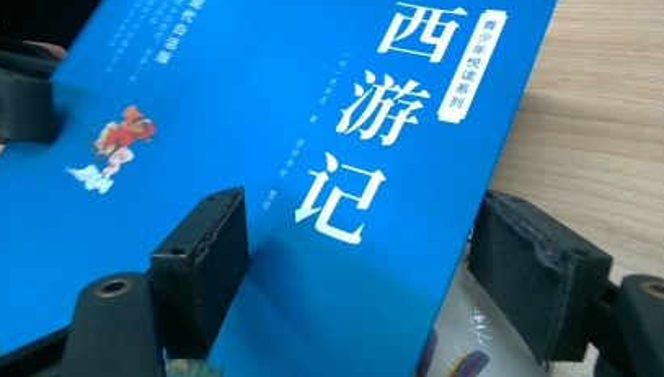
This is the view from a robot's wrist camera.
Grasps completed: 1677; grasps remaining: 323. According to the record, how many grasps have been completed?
1677 grasps

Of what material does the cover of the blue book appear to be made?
Paper or card

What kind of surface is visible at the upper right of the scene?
A light-coloured surface with a wood grain is visible there.

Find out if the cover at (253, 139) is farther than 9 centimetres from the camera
Yep

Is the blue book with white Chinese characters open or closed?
Closed

